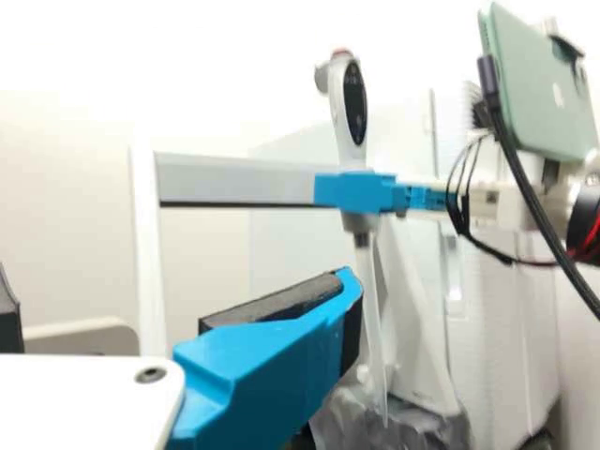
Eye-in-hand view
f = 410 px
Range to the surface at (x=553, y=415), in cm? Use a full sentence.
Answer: In camera coordinates, the surface at (x=553, y=415) has a depth of 68.5 centimeters.
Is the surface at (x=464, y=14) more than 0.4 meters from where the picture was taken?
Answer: yes
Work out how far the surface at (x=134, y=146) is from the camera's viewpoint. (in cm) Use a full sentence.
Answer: Measured from the camera, the surface at (x=134, y=146) is 36.7 centimeters away.
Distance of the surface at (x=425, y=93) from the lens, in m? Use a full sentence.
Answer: Along the camera's viewing axis, the surface at (x=425, y=93) is 0.484 meters out.
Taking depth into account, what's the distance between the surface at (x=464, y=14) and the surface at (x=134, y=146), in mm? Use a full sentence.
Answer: As the crow flies, the surface at (x=464, y=14) to the surface at (x=134, y=146) is 704 millimeters.
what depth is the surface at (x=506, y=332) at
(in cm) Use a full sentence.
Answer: Seen from the camera, the surface at (x=506, y=332) lies at a depth of 49.0 centimeters.
